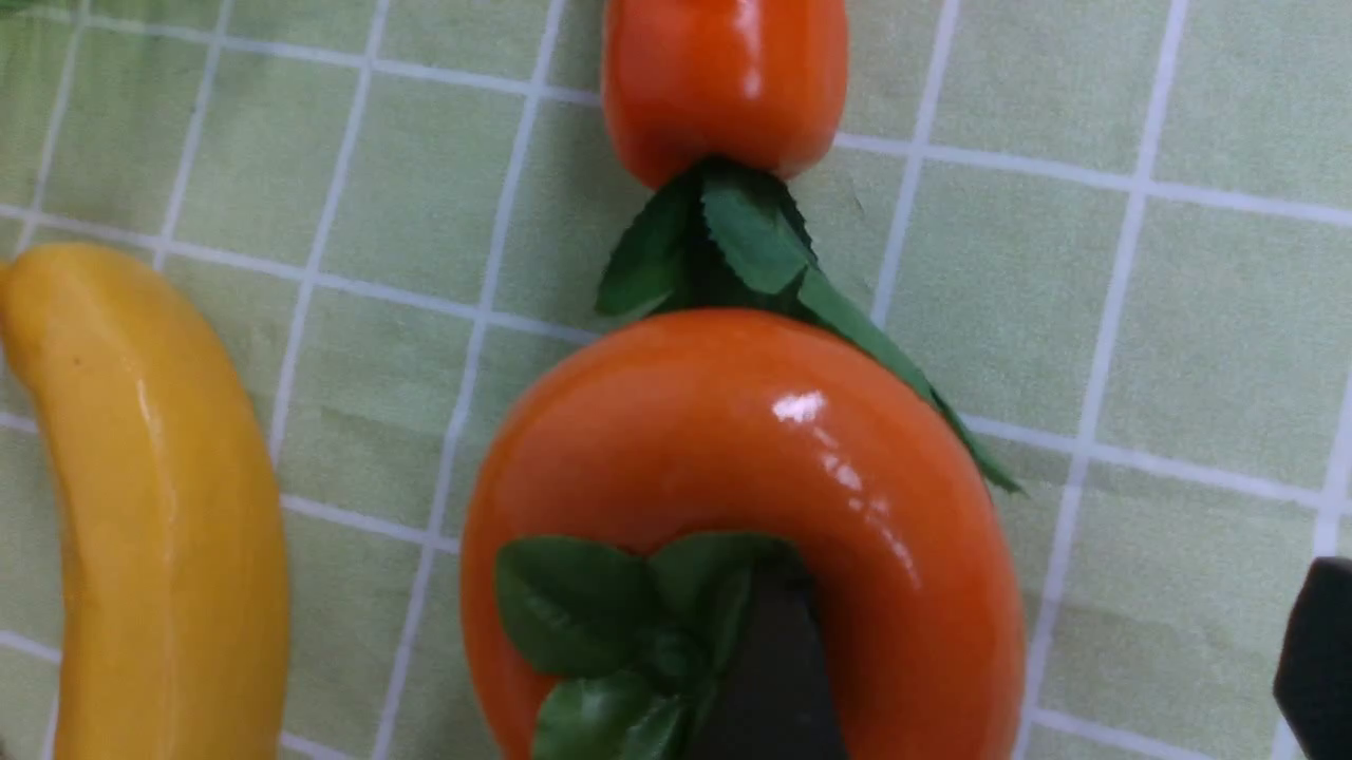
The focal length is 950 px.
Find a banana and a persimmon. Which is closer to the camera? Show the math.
Banana: at (114, 352), depth ≈ 17.7 cm
Persimmon: at (720, 420), depth ≈ 11.5 cm
Compare the depths: 11.5 < 17.7
Closer: persimmon
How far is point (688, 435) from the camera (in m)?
0.116
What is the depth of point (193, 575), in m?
0.176
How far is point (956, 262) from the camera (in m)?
0.179
